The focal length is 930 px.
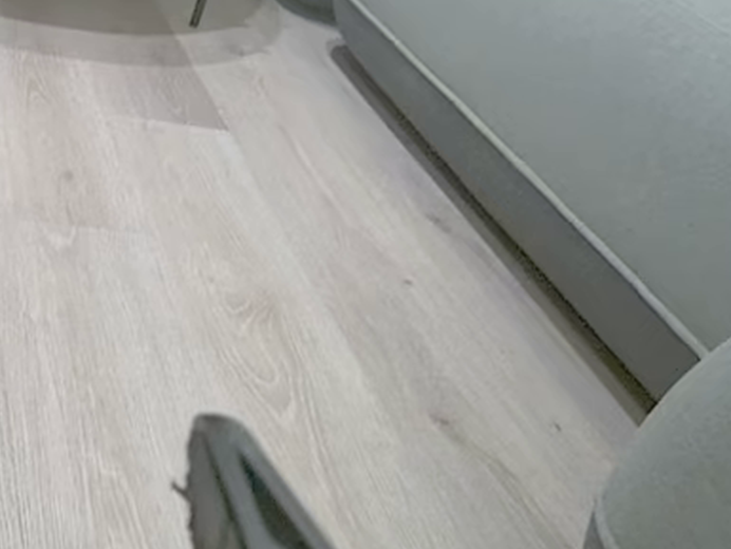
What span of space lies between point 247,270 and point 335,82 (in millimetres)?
686

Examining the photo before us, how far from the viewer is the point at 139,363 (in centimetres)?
83.8

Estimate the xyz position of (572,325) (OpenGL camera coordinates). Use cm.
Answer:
(22.3, -6.1, -121.3)

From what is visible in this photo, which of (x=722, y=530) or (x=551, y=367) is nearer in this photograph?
(x=722, y=530)

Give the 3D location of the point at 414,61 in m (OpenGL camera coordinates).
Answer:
(0.061, 0.312, -1.486)

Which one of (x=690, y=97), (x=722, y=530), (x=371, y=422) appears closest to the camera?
(x=722, y=530)

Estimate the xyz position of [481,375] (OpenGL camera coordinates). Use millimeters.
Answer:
(110, -103, -1044)

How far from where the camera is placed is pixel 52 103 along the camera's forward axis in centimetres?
121.9

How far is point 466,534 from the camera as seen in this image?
0.827 meters

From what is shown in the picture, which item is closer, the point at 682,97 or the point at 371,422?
the point at 371,422

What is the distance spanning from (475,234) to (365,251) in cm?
20.0

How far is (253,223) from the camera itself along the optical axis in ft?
3.753

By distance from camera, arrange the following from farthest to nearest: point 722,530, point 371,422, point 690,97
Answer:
1. point 690,97
2. point 371,422
3. point 722,530

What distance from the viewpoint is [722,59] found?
42.21 inches

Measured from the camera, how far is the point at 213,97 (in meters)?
1.429

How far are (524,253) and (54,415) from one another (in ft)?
2.274

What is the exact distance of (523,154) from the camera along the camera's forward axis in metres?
1.261

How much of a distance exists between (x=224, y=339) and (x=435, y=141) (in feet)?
1.982

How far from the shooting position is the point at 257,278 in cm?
104.3

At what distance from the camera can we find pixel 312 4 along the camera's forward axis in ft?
6.278

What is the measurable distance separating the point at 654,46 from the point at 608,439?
417 millimetres

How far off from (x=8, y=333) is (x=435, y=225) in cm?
65.6
